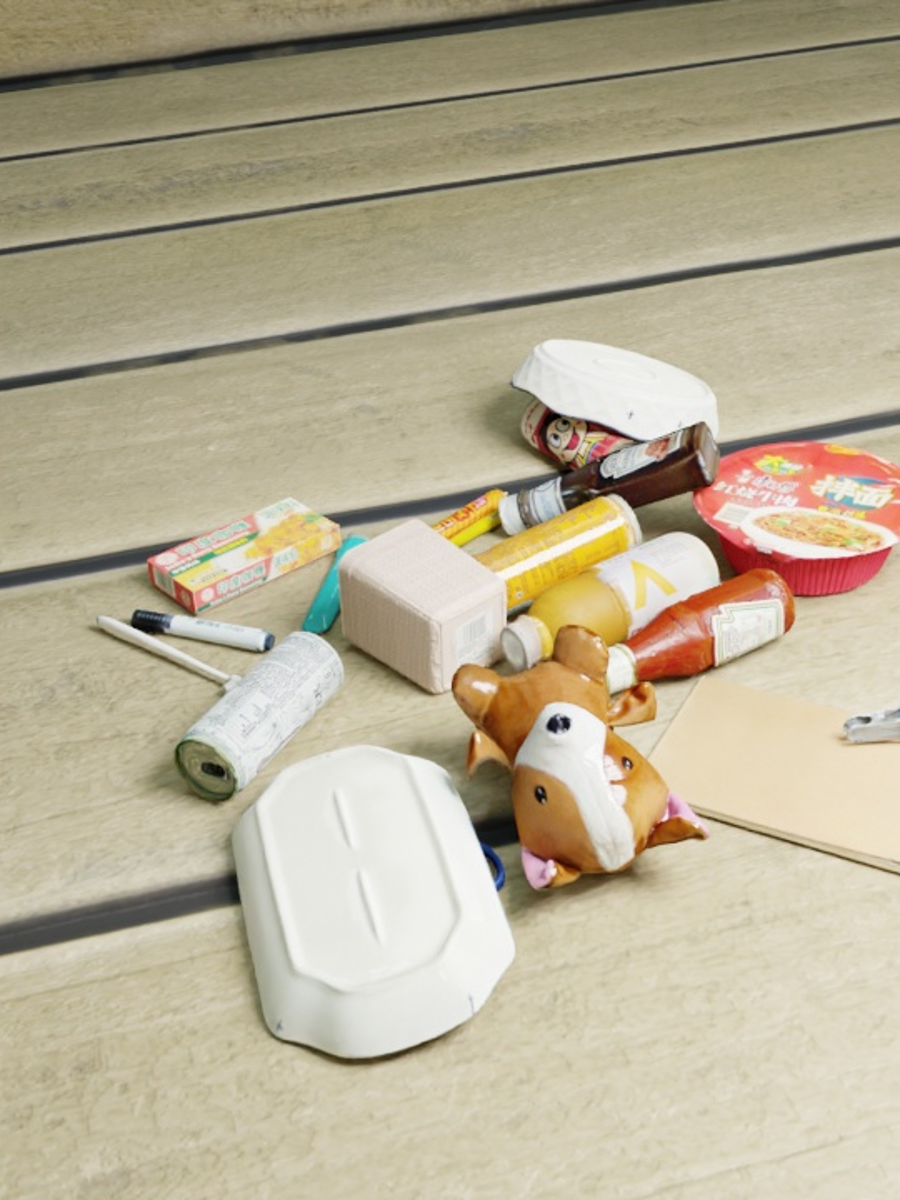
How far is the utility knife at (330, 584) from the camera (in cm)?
131.9
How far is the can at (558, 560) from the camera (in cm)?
125.5
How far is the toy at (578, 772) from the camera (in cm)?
102.6
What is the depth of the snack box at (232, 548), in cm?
135.1
